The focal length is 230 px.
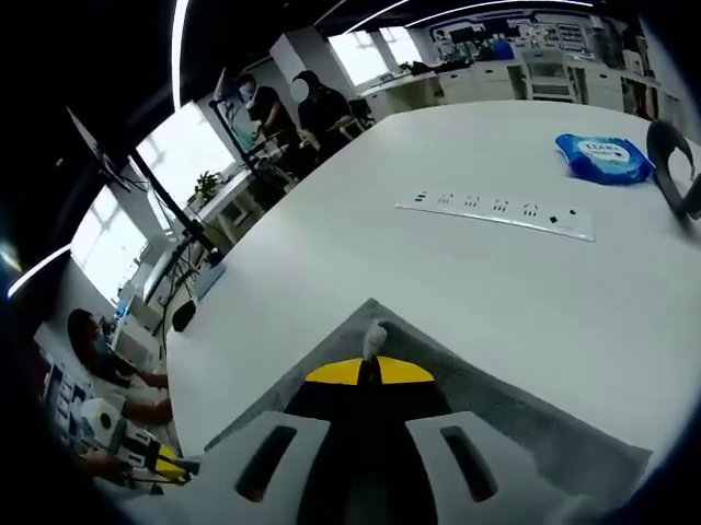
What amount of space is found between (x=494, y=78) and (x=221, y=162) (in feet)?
14.176

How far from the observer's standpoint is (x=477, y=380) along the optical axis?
0.144 m

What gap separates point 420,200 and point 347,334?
8.78 inches

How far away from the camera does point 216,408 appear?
225 mm

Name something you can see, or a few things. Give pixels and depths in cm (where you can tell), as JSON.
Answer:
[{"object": "white power strip", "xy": [496, 211], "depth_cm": 25.2}, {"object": "blue wipes pack", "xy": [604, 156]}]

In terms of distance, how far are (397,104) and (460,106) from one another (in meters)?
2.432

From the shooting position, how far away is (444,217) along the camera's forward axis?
0.952 feet

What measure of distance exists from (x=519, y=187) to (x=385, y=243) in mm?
209

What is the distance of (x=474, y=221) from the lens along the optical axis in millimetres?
260

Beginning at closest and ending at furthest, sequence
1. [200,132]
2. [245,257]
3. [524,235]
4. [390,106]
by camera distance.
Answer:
[524,235] < [245,257] < [390,106] < [200,132]

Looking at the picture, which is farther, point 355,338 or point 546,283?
point 355,338

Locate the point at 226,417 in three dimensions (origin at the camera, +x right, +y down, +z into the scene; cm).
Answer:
(-18.2, 21.6, 20.9)

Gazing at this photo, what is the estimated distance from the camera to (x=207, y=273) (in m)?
0.500

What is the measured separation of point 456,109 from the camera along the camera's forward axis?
1.967ft

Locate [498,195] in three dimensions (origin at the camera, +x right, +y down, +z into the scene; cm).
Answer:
(18.3, -8.1, 26.8)

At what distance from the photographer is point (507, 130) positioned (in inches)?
14.91

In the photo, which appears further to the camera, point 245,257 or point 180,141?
point 180,141

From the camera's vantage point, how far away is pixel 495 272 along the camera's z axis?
20.1 centimetres
